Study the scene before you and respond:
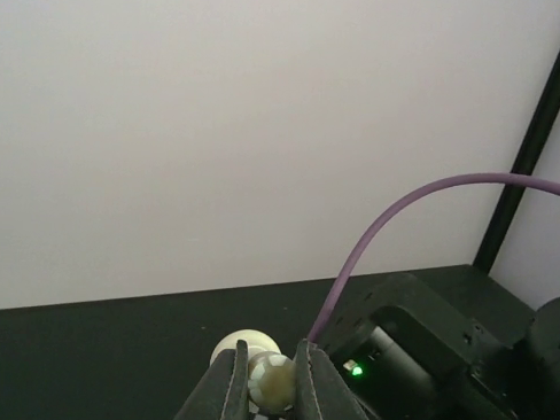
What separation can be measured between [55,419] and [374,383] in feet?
1.315

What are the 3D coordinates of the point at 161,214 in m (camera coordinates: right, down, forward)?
(-0.174, 0.006, 0.656)

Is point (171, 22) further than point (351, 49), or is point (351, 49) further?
point (351, 49)

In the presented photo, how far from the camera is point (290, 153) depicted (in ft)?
2.270

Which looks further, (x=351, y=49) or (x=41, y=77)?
(x=351, y=49)

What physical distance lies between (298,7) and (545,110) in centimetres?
52.7

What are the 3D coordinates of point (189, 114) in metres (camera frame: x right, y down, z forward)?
(-0.122, -0.129, 0.607)

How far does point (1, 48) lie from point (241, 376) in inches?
21.90

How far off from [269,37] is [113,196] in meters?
0.303

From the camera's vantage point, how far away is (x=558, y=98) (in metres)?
0.819

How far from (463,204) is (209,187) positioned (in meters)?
0.516

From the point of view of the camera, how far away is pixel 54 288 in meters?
0.643

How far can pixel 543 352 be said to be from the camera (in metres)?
0.211

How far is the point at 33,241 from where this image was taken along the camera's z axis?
0.602 metres

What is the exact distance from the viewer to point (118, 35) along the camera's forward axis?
0.532m

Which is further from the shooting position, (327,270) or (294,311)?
(327,270)

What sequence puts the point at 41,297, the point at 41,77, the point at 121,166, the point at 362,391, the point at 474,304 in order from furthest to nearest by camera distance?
1. the point at 474,304
2. the point at 41,297
3. the point at 121,166
4. the point at 41,77
5. the point at 362,391

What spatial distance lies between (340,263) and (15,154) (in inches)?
21.67

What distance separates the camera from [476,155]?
84.4 cm

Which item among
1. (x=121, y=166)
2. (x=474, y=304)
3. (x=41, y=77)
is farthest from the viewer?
(x=474, y=304)

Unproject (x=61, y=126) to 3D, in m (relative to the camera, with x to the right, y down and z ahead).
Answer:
(-0.272, -0.103, 0.552)

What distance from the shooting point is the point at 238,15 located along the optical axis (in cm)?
57.4

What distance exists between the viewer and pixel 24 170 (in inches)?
21.97
